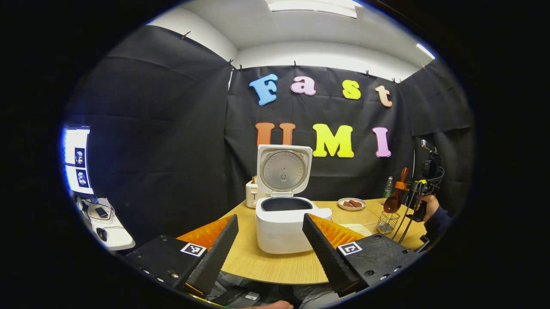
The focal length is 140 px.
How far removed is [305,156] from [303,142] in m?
0.529

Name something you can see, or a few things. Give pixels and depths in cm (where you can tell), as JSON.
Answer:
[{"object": "white rice cooker", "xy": [282, 229], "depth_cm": 30.2}, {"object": "monitor", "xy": [77, 165]}, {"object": "spoon", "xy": [393, 199]}, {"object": "wooden table", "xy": [275, 266]}, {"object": "wire chopstick holder", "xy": [387, 222]}, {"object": "clear container", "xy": [354, 226]}]

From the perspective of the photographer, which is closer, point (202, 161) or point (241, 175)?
point (202, 161)

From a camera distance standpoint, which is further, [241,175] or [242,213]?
[241,175]

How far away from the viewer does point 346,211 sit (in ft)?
2.187

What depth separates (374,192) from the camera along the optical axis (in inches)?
36.42

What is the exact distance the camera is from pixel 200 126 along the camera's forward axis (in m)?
0.829

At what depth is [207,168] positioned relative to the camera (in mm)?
898

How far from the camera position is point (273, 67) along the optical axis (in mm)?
1070

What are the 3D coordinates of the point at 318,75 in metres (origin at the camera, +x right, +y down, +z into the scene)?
(0.402, -0.859, 1.028)

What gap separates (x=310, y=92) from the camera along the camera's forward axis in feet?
3.444

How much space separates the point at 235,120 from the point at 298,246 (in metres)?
1.070

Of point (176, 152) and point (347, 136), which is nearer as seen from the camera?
point (176, 152)

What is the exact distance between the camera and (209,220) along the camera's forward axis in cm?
86.3

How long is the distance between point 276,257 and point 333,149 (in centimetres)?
93.4

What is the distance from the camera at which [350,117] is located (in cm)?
100.5

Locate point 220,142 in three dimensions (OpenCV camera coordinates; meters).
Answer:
(-0.432, -0.123, 1.009)

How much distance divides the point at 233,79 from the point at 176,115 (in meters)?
0.719
